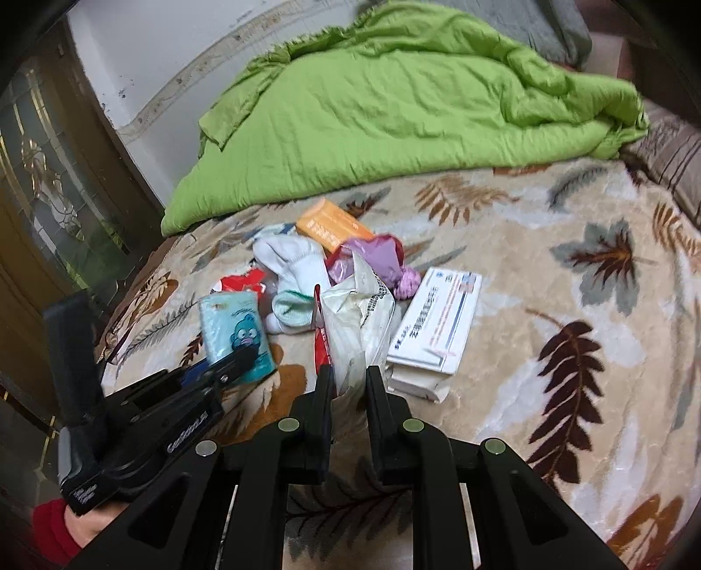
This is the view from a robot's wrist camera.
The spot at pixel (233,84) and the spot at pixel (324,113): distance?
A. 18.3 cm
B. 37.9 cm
B
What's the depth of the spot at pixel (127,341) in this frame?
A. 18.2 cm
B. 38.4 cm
B
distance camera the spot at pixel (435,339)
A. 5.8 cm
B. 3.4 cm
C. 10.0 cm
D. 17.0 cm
D
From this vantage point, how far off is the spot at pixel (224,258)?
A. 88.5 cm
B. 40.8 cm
B
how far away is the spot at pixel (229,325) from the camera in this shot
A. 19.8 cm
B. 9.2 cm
A
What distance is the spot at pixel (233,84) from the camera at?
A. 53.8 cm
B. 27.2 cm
A
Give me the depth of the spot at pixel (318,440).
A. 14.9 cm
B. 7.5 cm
B
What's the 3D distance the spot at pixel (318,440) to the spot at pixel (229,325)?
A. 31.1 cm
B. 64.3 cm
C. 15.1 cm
C
